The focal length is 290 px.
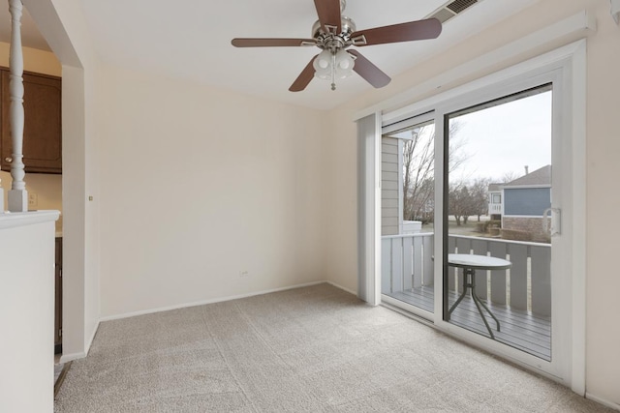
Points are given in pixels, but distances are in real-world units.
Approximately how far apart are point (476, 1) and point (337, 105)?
2.28 meters

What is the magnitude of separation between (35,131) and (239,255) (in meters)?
2.30

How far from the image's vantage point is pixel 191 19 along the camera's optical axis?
2221mm

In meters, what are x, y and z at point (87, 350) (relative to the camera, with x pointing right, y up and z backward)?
(-1.81, -1.17, -2.33)

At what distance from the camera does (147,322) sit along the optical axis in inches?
114

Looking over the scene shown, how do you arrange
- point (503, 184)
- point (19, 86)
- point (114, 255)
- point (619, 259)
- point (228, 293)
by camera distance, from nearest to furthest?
point (19, 86) → point (619, 259) → point (503, 184) → point (114, 255) → point (228, 293)

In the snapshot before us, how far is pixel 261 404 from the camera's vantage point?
174 centimetres

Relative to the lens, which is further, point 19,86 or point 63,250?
point 63,250

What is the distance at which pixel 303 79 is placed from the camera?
2314 mm

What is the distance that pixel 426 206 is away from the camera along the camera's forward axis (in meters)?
3.20

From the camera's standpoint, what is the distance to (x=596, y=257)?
1776mm

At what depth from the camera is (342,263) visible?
407 centimetres

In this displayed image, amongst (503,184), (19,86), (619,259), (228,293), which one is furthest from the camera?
(228,293)

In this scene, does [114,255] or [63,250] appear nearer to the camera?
[63,250]

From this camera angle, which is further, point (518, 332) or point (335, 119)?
point (335, 119)

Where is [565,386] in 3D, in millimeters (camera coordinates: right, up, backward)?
(1687, -1191, -1891)

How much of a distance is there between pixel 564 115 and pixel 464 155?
2.68 ft

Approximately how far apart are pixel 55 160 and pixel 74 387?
6.14ft

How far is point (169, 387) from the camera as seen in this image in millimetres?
1905

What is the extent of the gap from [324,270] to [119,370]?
2814 millimetres

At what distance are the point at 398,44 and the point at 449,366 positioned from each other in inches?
106

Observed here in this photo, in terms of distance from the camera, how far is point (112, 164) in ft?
9.80

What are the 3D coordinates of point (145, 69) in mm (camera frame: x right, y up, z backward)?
(-1739, 1457, -3029)
